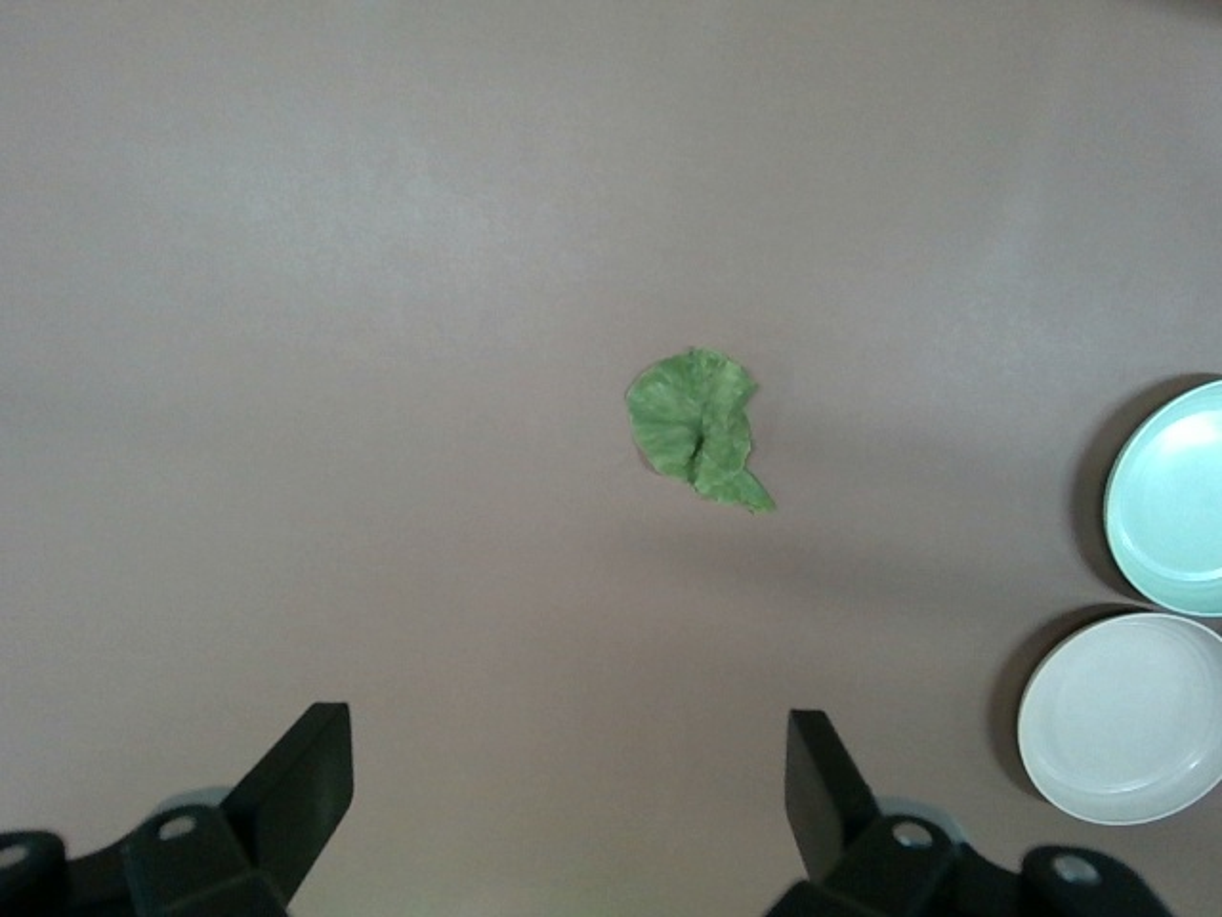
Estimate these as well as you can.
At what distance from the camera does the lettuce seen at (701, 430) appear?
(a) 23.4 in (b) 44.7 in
(a)
